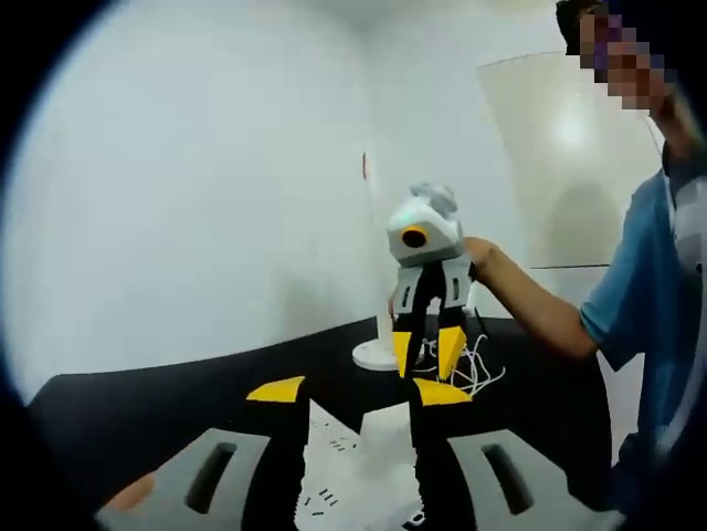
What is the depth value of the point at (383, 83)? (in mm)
Around 832mm.
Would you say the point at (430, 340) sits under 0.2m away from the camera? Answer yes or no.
No.
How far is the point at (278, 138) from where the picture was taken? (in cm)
Around 60.5cm.
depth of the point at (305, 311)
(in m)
Around 0.661m.
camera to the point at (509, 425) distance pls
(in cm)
Around 17.6cm.
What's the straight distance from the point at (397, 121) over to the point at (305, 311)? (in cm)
Around 82.2cm.
